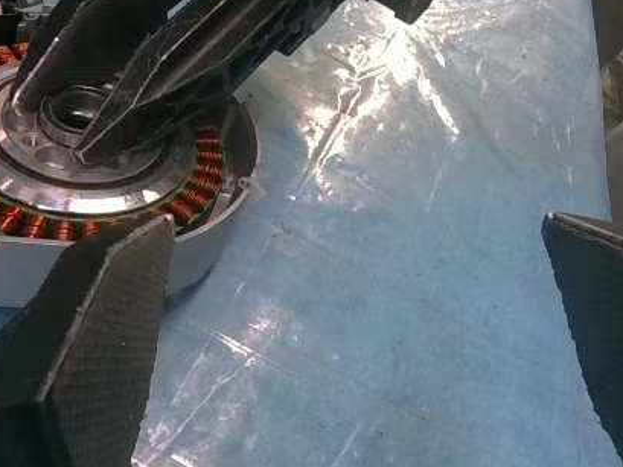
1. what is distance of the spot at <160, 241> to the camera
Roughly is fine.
9 cm from the camera.
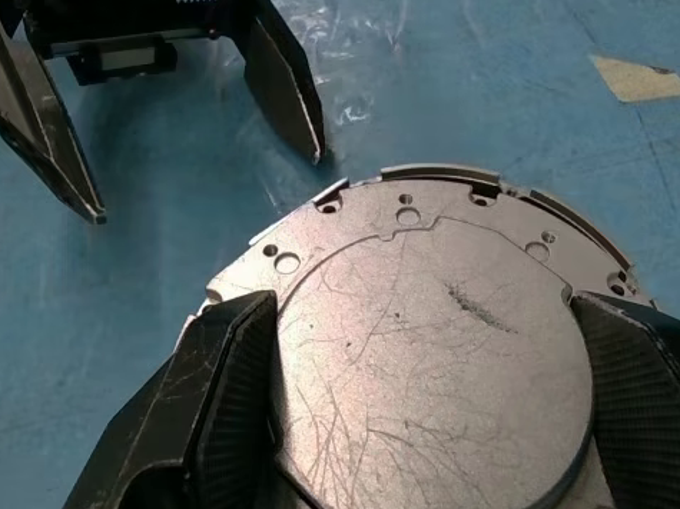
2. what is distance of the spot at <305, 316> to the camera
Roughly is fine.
10 cm from the camera.
